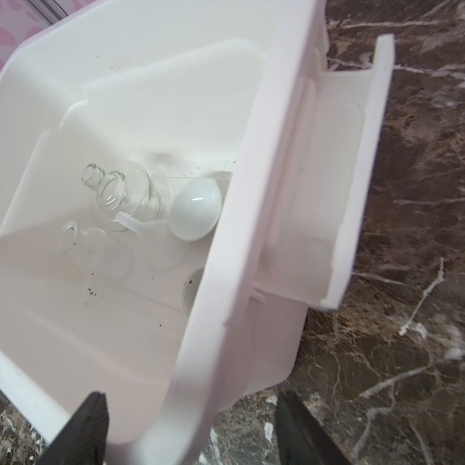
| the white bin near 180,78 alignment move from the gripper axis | left by 0.003m, up by 0.083m |
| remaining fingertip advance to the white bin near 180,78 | 0.223m |
